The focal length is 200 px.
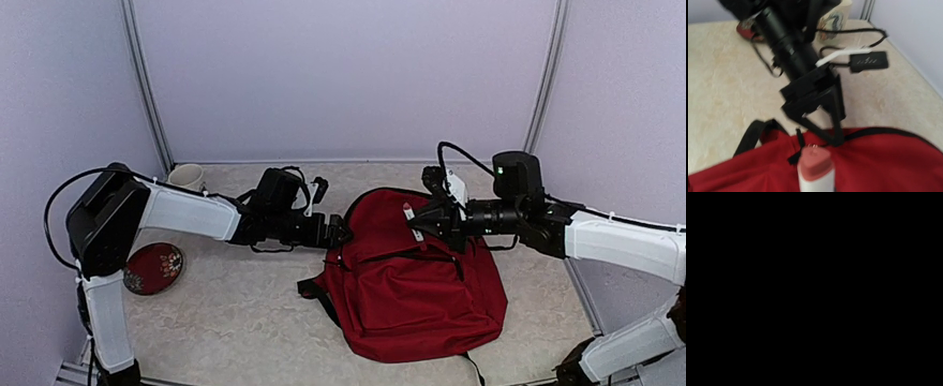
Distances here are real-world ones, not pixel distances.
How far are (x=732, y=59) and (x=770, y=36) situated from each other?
282 mm

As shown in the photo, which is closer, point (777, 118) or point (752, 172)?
point (752, 172)

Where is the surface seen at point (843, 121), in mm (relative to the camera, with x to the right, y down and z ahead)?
(60, 52, 409)

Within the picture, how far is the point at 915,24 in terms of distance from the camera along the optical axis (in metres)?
0.608

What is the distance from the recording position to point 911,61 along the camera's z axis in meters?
0.647

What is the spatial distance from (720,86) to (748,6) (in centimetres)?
24.8

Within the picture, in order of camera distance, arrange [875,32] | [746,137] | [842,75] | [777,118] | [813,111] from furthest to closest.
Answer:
[875,32]
[842,75]
[777,118]
[746,137]
[813,111]

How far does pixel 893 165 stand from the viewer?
27.1 centimetres

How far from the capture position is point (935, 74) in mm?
561

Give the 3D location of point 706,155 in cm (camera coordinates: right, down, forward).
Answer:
(-17.9, 10.0, 31.0)

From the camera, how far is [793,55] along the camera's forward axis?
0.262 meters

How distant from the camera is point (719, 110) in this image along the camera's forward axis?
382 mm

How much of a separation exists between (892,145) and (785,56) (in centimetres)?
19.1

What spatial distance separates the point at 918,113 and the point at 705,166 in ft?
1.519

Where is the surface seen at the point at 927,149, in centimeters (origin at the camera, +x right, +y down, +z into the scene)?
(15.6, 7.3, 25.2)

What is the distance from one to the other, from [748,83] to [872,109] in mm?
285

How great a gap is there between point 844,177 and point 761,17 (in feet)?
0.798

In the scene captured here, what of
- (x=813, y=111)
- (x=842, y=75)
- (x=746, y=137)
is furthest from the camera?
(x=842, y=75)

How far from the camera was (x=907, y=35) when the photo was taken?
65.0 cm

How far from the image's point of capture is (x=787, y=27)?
259mm

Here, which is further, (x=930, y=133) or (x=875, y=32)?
(x=875, y=32)

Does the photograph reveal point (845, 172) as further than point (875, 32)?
No

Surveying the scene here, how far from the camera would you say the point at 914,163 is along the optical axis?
25.8 centimetres
